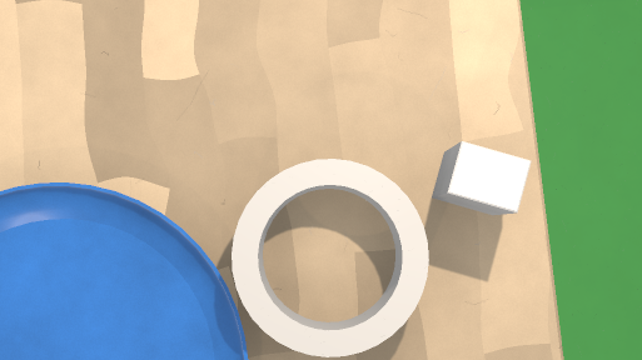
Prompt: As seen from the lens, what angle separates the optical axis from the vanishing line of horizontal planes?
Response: 87 degrees

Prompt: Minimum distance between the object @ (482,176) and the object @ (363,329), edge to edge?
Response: 15mm

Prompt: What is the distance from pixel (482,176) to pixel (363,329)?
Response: 102mm

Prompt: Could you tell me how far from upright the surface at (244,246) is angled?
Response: 90 degrees

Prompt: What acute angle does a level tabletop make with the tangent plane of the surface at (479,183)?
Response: 0 degrees

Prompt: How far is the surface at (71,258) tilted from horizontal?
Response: 0 degrees

